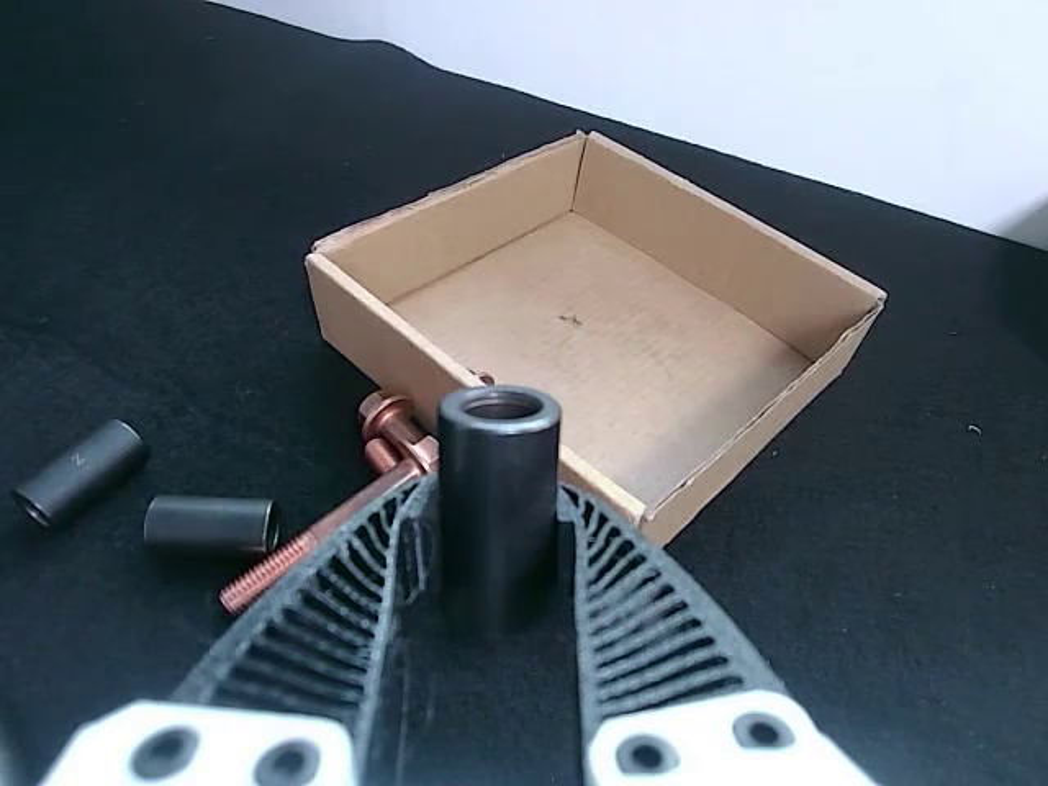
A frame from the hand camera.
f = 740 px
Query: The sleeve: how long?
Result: 4.0 centimetres.
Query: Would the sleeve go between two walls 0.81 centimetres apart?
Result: No.
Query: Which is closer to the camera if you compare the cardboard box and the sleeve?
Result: The sleeve.
